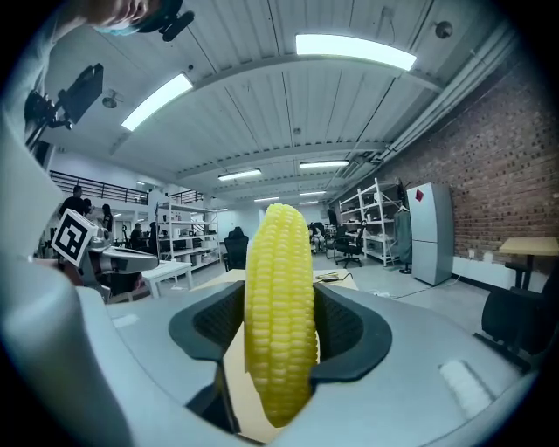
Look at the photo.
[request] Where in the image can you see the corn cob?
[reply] x=280, y=324
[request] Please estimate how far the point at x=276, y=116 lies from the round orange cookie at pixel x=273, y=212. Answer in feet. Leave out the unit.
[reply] no round orange cookie in view
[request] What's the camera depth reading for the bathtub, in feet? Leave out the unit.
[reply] bathtub not found
